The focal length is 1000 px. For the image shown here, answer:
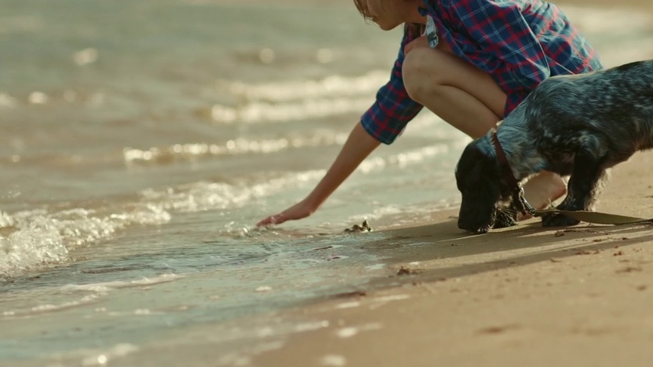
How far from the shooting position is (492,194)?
14.0 feet

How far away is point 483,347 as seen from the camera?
2569 millimetres

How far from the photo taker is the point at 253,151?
7.88 meters

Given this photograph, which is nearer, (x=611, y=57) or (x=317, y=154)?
(x=317, y=154)

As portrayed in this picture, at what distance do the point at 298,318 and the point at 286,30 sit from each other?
2064 cm

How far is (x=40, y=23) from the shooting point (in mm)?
25423

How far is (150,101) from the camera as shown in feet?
34.0

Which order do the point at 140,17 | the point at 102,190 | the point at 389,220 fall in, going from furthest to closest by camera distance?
the point at 140,17, the point at 102,190, the point at 389,220

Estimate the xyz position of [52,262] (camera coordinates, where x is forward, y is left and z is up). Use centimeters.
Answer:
(434, 119, -35)

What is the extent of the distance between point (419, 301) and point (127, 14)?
99.8 feet

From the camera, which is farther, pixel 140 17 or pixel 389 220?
pixel 140 17

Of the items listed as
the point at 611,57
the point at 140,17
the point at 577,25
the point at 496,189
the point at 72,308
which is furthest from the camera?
the point at 140,17

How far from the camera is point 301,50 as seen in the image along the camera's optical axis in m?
17.4

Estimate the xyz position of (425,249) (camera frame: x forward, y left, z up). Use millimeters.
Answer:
(4074, -398, -269)

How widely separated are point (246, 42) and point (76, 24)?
802 cm

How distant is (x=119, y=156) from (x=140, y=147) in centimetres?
37

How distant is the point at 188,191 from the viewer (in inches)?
241

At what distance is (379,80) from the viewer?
12998 mm

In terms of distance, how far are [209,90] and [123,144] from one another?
3504 millimetres

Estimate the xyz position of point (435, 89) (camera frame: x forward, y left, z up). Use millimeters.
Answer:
(4532, -491, 423)

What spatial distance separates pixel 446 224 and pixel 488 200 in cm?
53

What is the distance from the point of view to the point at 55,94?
1047 cm

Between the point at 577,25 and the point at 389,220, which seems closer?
the point at 389,220
